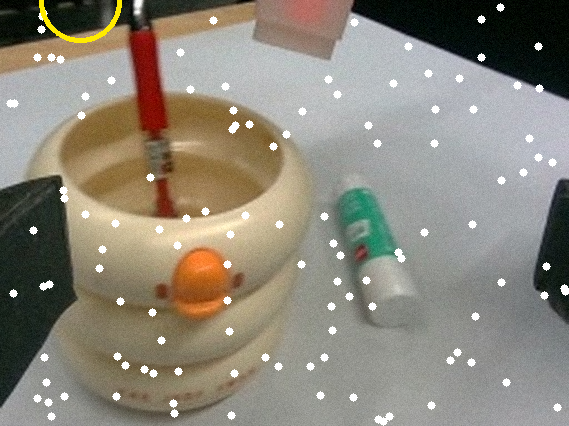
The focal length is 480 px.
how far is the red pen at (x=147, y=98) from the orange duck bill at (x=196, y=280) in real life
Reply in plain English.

Looks like 84 millimetres.

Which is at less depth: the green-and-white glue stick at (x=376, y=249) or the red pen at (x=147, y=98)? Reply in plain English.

the red pen

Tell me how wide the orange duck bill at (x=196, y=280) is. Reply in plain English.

My estimate is 17 millimetres.

